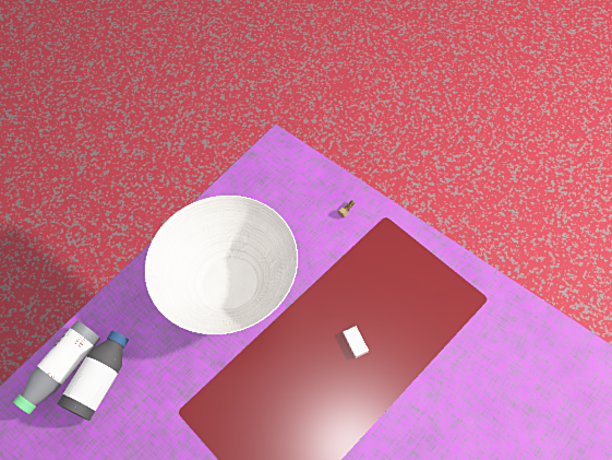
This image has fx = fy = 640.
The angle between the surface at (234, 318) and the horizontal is 46°.
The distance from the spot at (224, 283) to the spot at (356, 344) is 24 centimeters.
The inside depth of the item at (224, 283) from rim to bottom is 8 centimeters.
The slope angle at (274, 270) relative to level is 47°.
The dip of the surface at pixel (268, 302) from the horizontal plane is 50°.
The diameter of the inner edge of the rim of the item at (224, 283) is 23 centimeters.
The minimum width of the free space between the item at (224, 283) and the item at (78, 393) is 8 centimeters.
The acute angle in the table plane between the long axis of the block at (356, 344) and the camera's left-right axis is 66°.
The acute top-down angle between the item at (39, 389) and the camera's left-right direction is 56°.
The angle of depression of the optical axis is 61°.
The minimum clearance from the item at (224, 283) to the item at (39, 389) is 11 centimeters.
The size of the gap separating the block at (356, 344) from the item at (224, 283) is 11 centimeters.
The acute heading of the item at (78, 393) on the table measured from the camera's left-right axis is 66°.
